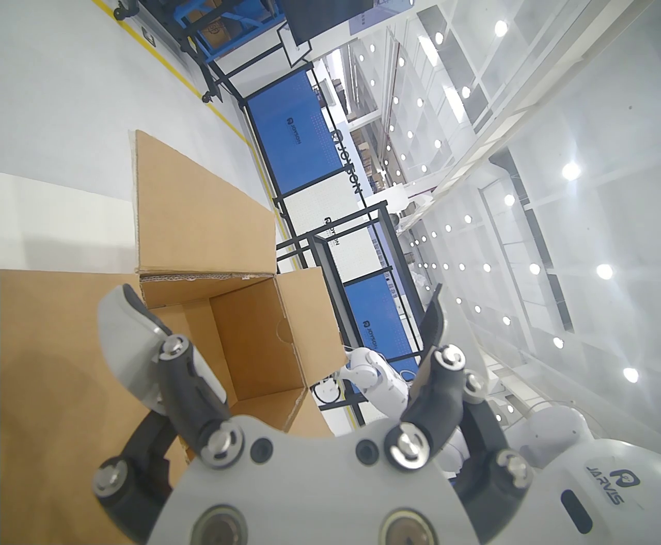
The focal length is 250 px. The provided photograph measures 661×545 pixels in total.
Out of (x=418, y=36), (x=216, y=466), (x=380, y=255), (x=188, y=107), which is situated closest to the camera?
(x=216, y=466)

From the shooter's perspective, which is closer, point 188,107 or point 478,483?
point 478,483

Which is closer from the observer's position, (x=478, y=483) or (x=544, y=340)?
(x=478, y=483)

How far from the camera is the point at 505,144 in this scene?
3930mm

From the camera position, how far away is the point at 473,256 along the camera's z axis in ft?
17.45

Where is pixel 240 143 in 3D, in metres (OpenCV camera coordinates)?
(-0.874, -1.547, 2.816)

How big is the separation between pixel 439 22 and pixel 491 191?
284.7 cm

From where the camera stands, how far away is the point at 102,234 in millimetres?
337

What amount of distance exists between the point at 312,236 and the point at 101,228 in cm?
81.8

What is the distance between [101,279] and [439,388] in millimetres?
260

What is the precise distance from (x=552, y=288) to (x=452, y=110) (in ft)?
11.35

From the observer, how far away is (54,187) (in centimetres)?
29.2

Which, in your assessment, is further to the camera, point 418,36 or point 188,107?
point 418,36

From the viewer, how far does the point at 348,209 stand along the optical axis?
3079 millimetres

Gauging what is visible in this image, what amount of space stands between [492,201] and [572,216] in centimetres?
124.2

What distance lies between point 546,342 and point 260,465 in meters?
6.20

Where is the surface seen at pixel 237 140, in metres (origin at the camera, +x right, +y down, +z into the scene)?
(-0.891, -1.551, 2.755)

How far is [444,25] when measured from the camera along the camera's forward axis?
3457 millimetres

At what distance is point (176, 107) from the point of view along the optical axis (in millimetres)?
1771

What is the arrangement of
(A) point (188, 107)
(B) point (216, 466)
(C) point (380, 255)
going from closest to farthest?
(B) point (216, 466) → (A) point (188, 107) → (C) point (380, 255)

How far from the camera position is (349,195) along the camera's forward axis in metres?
3.07

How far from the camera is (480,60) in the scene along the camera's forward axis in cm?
340.8

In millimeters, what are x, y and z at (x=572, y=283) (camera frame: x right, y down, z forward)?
(4104, 98, 3701)
